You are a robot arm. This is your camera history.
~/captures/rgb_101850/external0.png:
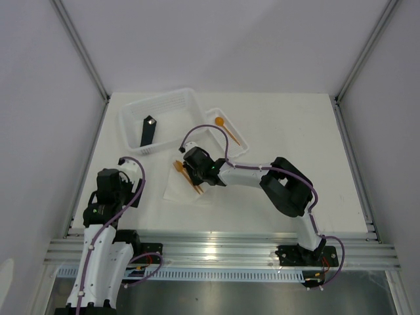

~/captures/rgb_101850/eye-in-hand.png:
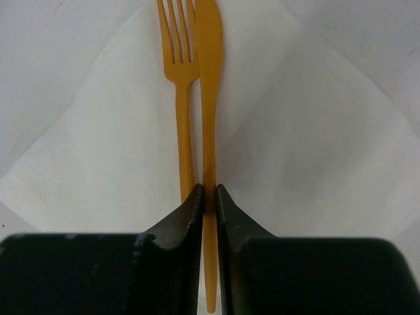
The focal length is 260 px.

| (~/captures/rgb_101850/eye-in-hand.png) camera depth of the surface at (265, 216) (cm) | 15.6 |
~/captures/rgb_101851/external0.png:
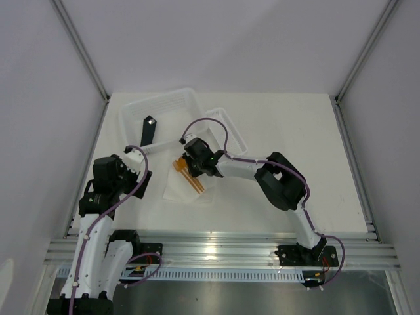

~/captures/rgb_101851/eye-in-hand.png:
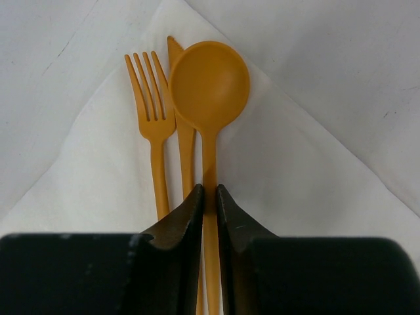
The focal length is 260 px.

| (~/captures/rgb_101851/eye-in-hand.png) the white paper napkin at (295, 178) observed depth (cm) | 14.3 |
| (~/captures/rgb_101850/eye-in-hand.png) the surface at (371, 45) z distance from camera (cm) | 13.5 |
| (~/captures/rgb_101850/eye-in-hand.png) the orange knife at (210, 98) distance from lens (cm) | 14.5 |
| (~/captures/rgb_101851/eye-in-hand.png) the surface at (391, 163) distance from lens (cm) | 13.3 |
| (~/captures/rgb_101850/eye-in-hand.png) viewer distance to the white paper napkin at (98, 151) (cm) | 16.2 |
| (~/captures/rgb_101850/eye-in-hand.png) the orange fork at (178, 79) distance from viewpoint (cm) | 14.5 |
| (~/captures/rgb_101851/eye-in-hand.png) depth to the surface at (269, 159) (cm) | 14.4 |
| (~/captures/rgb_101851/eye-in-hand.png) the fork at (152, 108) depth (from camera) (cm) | 15.0 |
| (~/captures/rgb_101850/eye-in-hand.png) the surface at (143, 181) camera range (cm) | 16.1 |
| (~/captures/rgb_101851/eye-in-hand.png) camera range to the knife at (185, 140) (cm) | 14.6 |
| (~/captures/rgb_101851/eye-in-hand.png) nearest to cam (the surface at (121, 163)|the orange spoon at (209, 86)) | orange spoon at (209, 86) |
